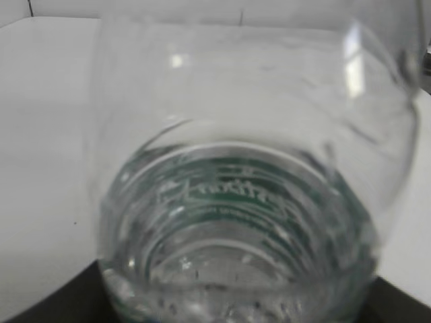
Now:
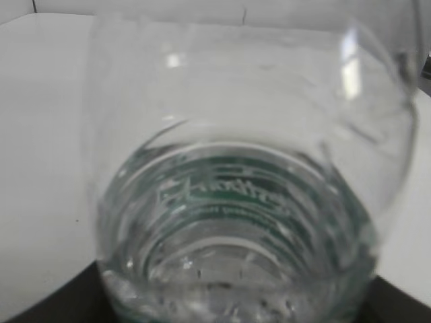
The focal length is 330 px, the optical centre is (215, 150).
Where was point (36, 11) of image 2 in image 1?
[32, 15]
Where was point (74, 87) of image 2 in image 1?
[72, 90]
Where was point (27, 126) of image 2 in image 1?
[25, 129]
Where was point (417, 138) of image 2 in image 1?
[417, 137]
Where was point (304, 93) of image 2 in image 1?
[302, 93]
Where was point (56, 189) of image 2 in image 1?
[54, 191]
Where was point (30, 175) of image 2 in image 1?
[28, 178]
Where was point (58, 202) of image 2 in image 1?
[56, 205]
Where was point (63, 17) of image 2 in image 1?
[61, 20]
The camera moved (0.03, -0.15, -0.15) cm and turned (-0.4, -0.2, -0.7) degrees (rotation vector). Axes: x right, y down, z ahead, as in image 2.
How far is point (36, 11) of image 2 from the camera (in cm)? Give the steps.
Same point in image 1: (32, 15)
Lens distortion: small
Corrected for the turn = (32, 15) rotated by (0.4, 0.2, 0.7) degrees = (35, 10)
Shift in x = 35 − 36 = -1 px, too small to triangulate
Estimated depth ≈ 66.0 cm
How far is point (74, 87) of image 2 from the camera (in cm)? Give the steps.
Same point in image 1: (72, 90)
Lens distortion: small
Corrected for the turn = (72, 90) rotated by (0.4, 0.2, 0.7) degrees = (74, 86)
Shift in y = 86 − 87 = -1 px, too small to triangulate
Estimated depth ≈ 35.1 cm
